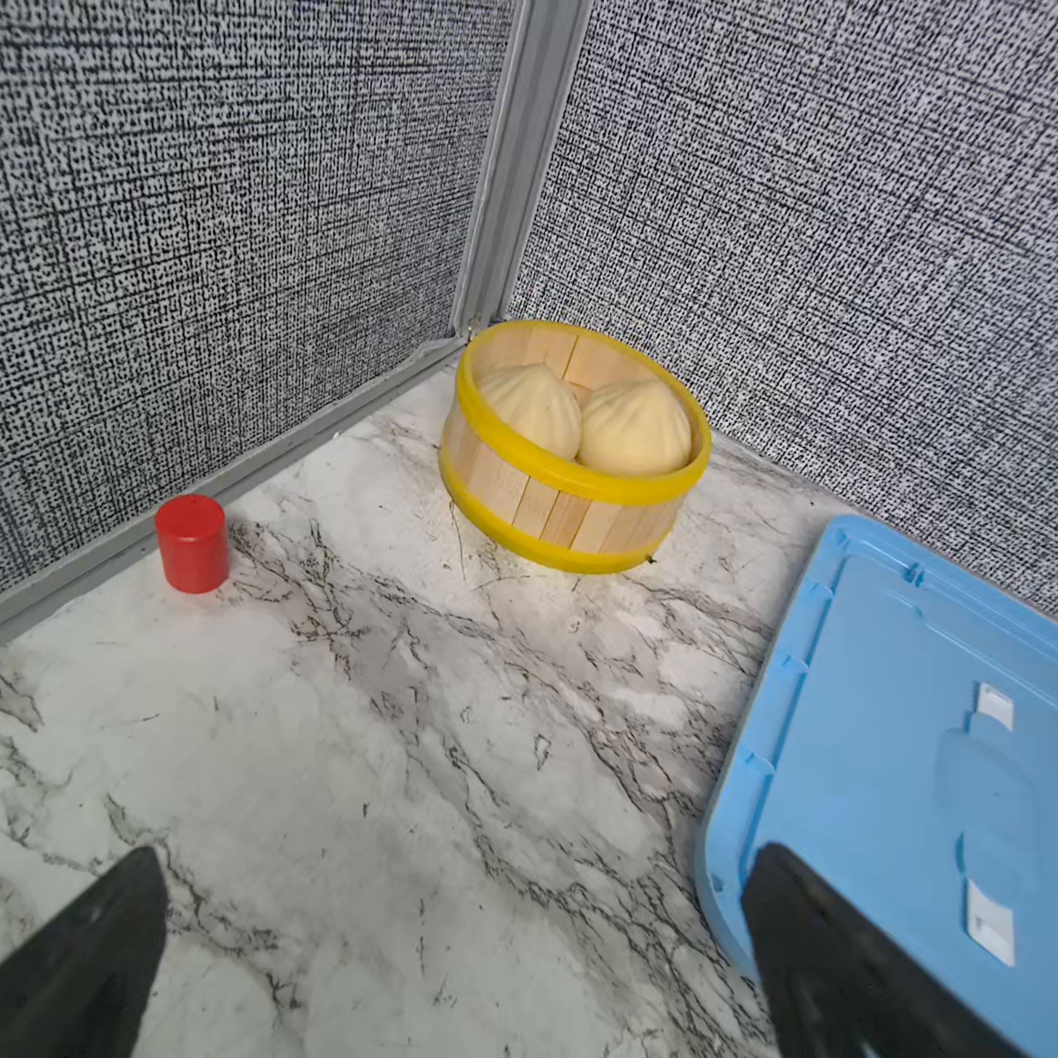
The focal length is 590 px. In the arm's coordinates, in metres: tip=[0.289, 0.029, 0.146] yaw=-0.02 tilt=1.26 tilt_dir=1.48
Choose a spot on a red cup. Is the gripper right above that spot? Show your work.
Red cup: pixel (190, 544)
Spot straight below the gripper: (349, 1032)
Offset right in the image ≈ -0.092 m
Offset up in the image ≈ 0.158 m
Image right, in the arm's axes = (cos(yaw), sin(yaw)) = (cos(-0.02), sin(-0.02)) = (1.000, -0.020)
Image up, in the arm's axes = (-sin(yaw), cos(yaw)) = (0.020, 1.000)
Move = offset right × image right + offset up × image up = -0.092 × (1.000, -0.020) + 0.158 × (0.020, 1.000) = (-0.089, 0.160) m
Target = tip + move = (0.289, 0.029) + (-0.089, 0.160) = (0.200, 0.189) m
Distance to move = √((-0.089)² + 0.160²) = 0.183 m
Lined up (within 0.02 m)? 0.183 ≥ 0.02, so no
